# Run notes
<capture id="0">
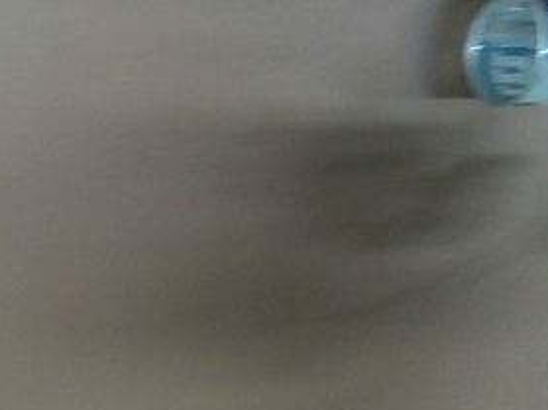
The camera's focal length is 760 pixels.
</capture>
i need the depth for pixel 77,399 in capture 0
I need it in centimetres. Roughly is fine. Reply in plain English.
The estimated depth of pixel 77,399 in capture 0 from the camera is 57 cm.
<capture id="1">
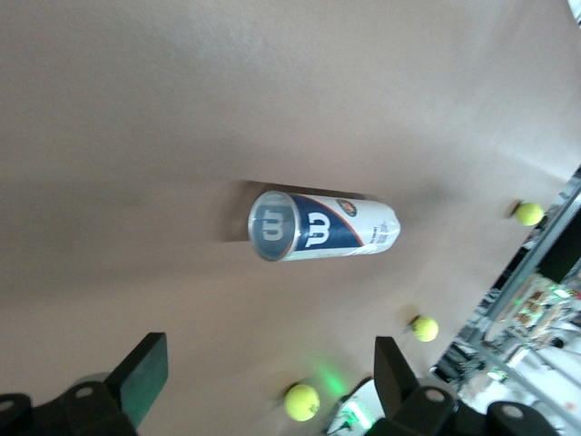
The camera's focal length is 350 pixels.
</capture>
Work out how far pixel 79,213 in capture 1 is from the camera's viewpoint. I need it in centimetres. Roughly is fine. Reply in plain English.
Pixel 79,213 in capture 1 lies at roughly 28 cm from the camera.
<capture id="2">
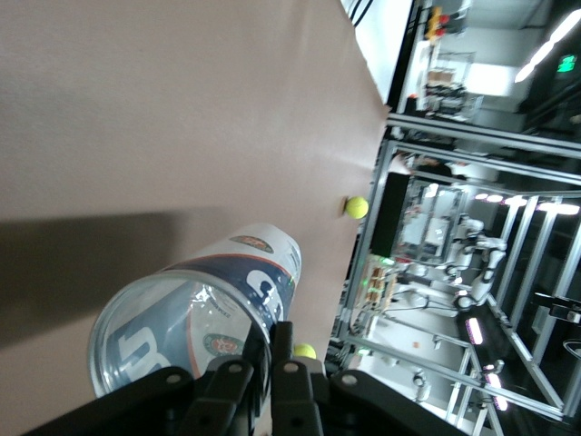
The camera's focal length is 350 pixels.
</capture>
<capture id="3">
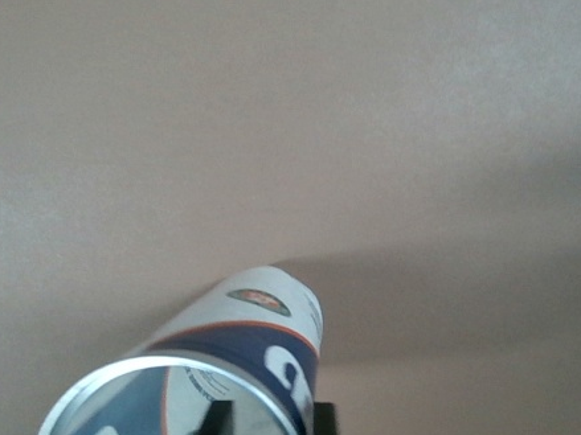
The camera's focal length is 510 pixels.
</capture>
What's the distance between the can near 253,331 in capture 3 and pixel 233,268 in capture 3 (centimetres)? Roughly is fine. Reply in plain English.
Measured point to point, the can near 253,331 in capture 3 and pixel 233,268 in capture 3 are 16 cm apart.
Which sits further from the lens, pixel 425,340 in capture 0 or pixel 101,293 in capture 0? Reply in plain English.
Between pixel 101,293 in capture 0 and pixel 425,340 in capture 0, the object deeper in the scene is pixel 425,340 in capture 0.
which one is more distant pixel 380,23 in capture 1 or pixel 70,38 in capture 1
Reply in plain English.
Of pixel 380,23 in capture 1 and pixel 70,38 in capture 1, the one with the larger depth is pixel 380,23 in capture 1.
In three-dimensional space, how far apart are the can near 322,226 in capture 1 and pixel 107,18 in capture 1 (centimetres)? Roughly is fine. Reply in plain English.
The straight-line distance between the can near 322,226 in capture 1 and pixel 107,18 in capture 1 is 25 cm.
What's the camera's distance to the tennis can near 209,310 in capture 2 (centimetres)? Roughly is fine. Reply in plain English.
In camera coordinates, the tennis can near 209,310 in capture 2 has a depth of 22 cm.
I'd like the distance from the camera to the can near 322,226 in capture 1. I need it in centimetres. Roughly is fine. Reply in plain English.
The can near 322,226 in capture 1 sits 37 cm from the camera.
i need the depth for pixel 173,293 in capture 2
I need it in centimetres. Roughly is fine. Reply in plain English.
Relative to the camera, pixel 173,293 in capture 2 sits at a depth of 21 cm.
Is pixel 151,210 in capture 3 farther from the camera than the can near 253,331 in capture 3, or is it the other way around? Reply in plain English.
Of the two, pixel 151,210 in capture 3 and the can near 253,331 in capture 3, the farther is pixel 151,210 in capture 3.
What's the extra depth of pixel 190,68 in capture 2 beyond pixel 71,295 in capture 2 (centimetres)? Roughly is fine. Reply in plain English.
The front-to-back separation from pixel 71,295 in capture 2 back to pixel 190,68 in capture 2 is 5 cm.
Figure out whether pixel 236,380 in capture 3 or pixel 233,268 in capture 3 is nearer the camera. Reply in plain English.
Weighing pixel 233,268 in capture 3 against pixel 236,380 in capture 3 for camera distance, the nearer is pixel 236,380 in capture 3.
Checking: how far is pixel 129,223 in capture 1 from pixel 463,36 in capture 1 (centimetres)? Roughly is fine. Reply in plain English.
Measured point to point, pixel 129,223 in capture 1 and pixel 463,36 in capture 1 are 47 cm apart.
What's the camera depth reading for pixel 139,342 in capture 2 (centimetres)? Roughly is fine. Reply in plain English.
The distance between the camera and pixel 139,342 in capture 2 comes out to 18 cm.
